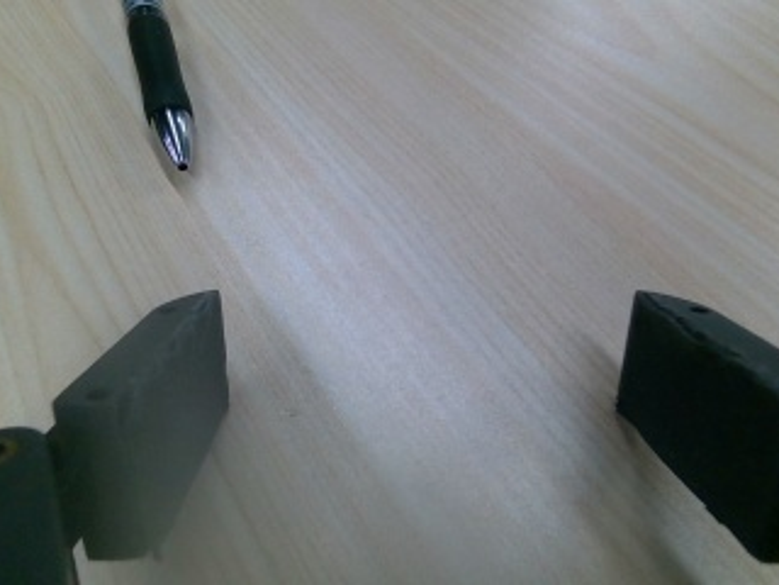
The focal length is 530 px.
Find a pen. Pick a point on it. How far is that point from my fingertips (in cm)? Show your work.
Where the fingertips would meet: pixel (418, 323), depth ≈ 11.2 cm
Pen: pixel (164, 93), depth ≈ 13.4 cm
Forward = object depth − fingertip depth = 13.4 − 11.2 = 2.2 cm
Right of the fingertips ≈ -6.3 cm
Down from the fingertips ≈ -5.7 cm
Straight-line distance = √(forward² + right² + down²) = √(2.2² + (-6.3)² + (-5.7)²) = 8.8 cm
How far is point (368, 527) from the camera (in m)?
0.092
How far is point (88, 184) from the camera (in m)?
0.131
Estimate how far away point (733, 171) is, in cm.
13.1
